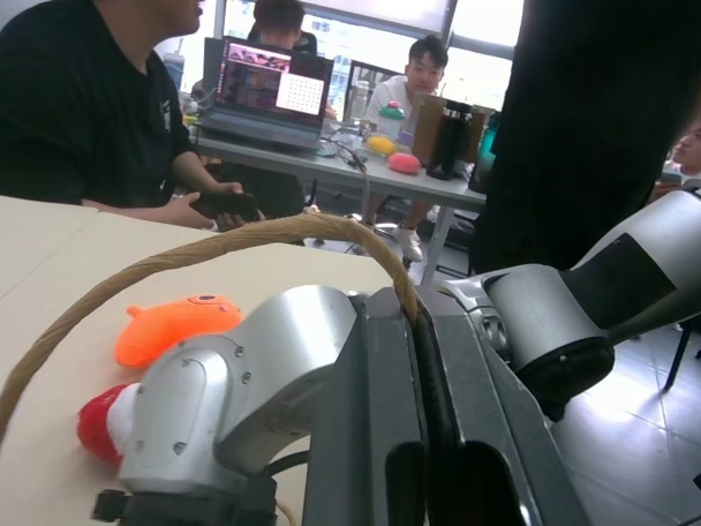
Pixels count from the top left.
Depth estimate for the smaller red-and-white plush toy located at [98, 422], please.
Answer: 29.8 centimeters
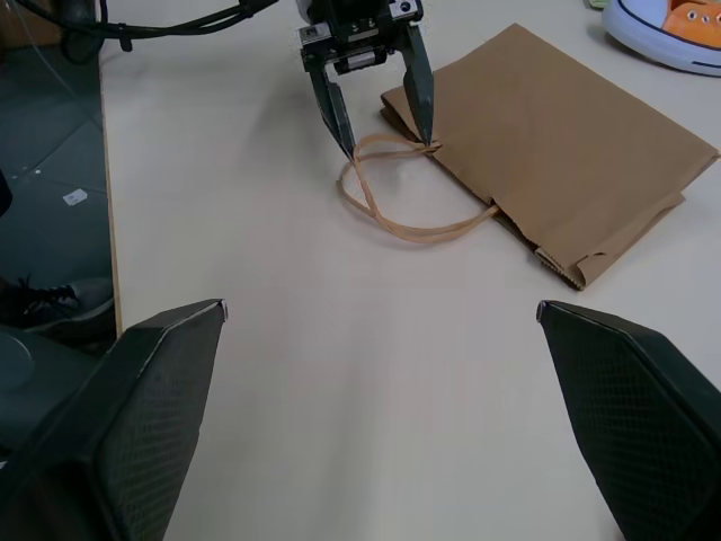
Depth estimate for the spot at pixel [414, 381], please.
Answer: 23.3 centimeters
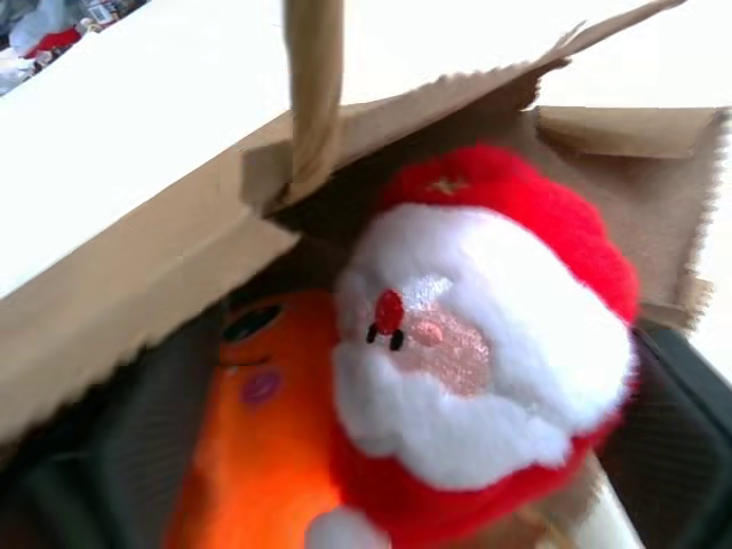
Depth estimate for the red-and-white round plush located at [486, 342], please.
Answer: 7.2 centimeters
